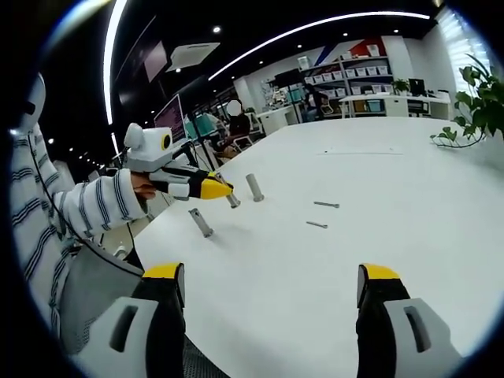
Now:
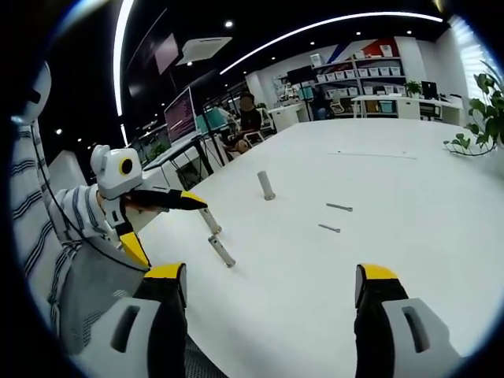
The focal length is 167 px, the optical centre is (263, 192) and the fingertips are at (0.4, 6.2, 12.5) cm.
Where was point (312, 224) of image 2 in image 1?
[300, 223]
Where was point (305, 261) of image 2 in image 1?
[294, 258]
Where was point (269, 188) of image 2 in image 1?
[258, 190]
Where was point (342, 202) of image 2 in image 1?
[330, 200]
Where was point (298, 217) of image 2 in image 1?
[287, 216]
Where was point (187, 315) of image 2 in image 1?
[184, 315]
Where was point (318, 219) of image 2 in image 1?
[306, 217]
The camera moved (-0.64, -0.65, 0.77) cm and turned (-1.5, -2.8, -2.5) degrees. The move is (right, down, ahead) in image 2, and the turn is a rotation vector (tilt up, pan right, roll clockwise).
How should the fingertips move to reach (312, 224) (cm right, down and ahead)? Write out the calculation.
In image 1: (300, 223)
Lens distortion: small
Without the rotation = (300, 223) rotated by (1.5, 2.8, 2.5) degrees = (307, 221)
Parallax in x = 307 − 312 = -5 px, too small to triangulate
Depth ≈ 27.3 cm
Right of the camera ≈ 8.3 cm
Down from the camera ≈ 5.5 cm
Offset = (right, down, depth) − fingertips = (8.3, 5.5, 27.3) − (0.4, 6.2, 12.5) = (7.9, -0.7, 14.8) cm
Between the fingers? no
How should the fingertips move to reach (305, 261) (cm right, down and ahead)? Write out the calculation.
In image 1: (294, 258)
Lens distortion: small
Without the rotation = (294, 258) rotated by (1.5, 2.8, 2.5) degrees = (299, 255)
Parallax in x = 299 − 305 = -6 px, too small to triangulate
Depth ≈ 21.5 cm
Right of the camera ≈ 5.9 cm
Down from the camera ≈ 9.7 cm
Offset = (right, down, depth) − fingertips = (5.9, 9.7, 21.5) − (0.4, 6.2, 12.5) = (5.5, 3.5, 9.0) cm
Between the fingers? no
